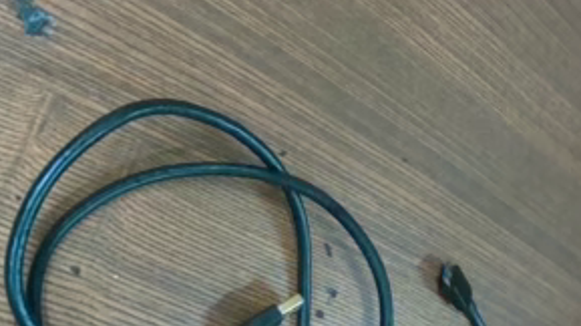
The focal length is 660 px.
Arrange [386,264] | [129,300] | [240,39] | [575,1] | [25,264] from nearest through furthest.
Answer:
[25,264], [129,300], [240,39], [386,264], [575,1]

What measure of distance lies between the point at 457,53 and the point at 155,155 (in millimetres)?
178

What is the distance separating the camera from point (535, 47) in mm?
389

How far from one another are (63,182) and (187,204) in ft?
0.165

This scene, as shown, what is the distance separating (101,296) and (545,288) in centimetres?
26.5

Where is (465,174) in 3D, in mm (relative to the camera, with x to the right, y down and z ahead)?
(91, 7, 350)

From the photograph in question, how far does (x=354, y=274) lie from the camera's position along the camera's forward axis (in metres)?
0.304

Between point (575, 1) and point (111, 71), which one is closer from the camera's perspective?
point (111, 71)

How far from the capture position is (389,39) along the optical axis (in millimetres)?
326

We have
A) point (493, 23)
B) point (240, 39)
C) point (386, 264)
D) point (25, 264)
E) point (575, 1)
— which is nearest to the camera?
point (25, 264)

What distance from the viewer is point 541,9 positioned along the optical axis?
0.394 metres

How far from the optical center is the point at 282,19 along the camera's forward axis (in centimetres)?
29.1

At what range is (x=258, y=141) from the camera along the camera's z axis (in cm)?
27.2

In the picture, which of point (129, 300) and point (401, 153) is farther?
point (401, 153)

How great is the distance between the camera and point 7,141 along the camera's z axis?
0.223 metres

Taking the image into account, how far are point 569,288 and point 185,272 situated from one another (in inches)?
9.99

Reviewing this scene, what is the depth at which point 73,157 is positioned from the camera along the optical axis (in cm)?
23.2

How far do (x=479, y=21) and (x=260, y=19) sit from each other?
0.451 ft

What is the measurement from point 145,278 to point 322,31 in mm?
137

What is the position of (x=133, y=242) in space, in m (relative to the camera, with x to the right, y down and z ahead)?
(-0.060, 0.031, 0.246)

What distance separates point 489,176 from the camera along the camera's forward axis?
36.1cm

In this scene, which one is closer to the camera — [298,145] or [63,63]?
[63,63]

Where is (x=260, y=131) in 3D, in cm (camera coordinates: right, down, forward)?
(-1.3, -1.3, 28.1)
